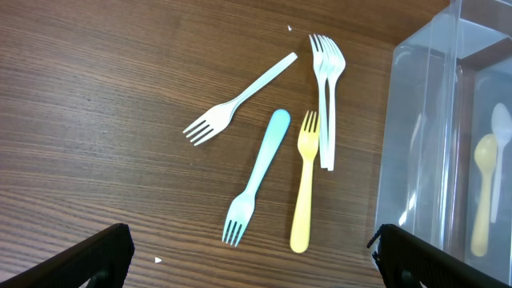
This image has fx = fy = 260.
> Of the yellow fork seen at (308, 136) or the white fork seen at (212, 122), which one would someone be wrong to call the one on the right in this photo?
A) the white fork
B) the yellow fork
A
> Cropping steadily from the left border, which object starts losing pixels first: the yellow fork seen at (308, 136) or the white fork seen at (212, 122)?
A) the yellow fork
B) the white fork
B
